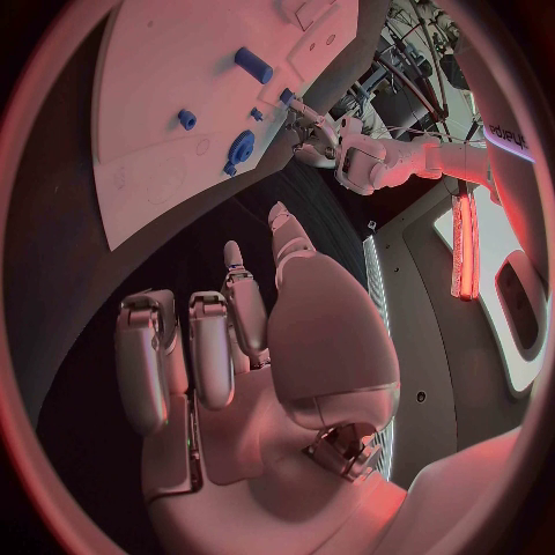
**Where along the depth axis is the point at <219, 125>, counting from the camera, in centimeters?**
I'd say 15.8 cm.

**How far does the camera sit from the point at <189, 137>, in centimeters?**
Depth: 13.8 cm.

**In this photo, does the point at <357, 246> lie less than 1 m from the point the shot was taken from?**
Nope

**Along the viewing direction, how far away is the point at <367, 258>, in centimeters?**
223.6 cm from the camera.

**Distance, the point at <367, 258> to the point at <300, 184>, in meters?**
It's about 1.437 m.

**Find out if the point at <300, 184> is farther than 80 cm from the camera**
Yep

